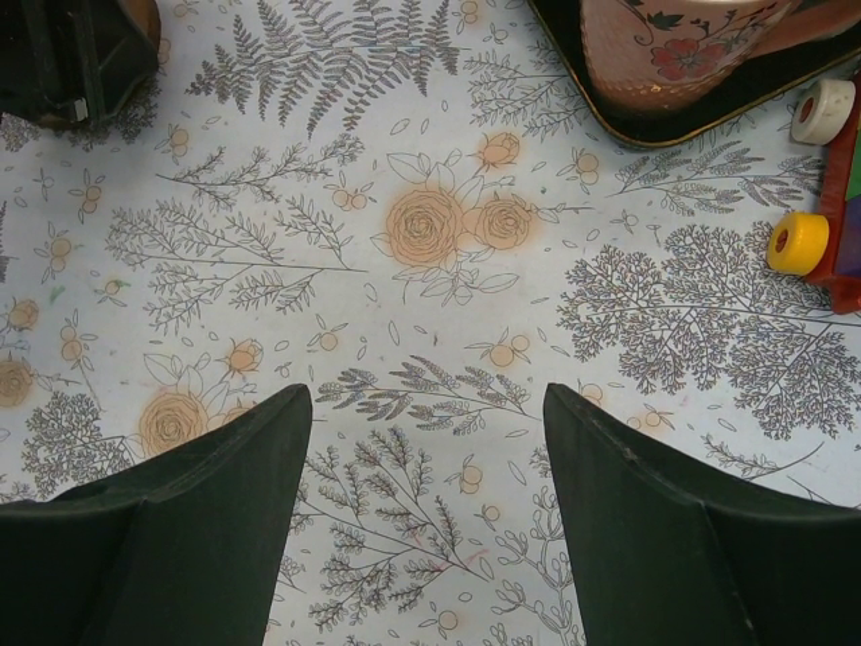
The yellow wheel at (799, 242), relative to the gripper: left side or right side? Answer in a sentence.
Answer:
For alignment with the yellow wheel at (799, 242), the direction of travel is right.
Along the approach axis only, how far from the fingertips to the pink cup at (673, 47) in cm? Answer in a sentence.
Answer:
The pink cup at (673, 47) lies ahead of the gripper tips, along the gripper axis, by 10.8 cm.
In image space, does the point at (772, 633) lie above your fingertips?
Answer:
No.
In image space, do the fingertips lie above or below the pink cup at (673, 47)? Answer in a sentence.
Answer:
In the shot, the fingertips are below the pink cup at (673, 47).
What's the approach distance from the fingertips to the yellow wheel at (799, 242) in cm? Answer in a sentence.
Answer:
Only counting the approach direction, the yellow wheel at (799, 242) is forward of the fingertip plane by 9.2 cm.
